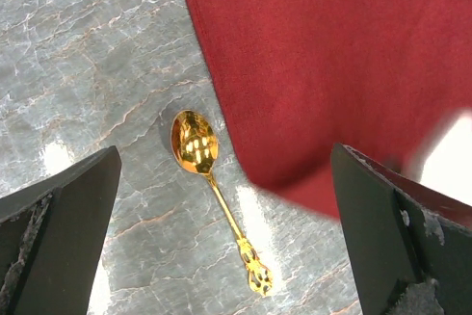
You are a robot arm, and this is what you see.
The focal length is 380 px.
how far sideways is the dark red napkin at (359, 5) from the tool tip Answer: Roughly 14.6 cm right for the dark red napkin at (359, 5).
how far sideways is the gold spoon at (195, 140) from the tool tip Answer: Roughly 2.7 cm left for the gold spoon at (195, 140).
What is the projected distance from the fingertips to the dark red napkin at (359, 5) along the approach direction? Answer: 27.1 cm in the pointing direction.
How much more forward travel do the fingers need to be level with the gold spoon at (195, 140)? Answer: Still 10.7 cm.
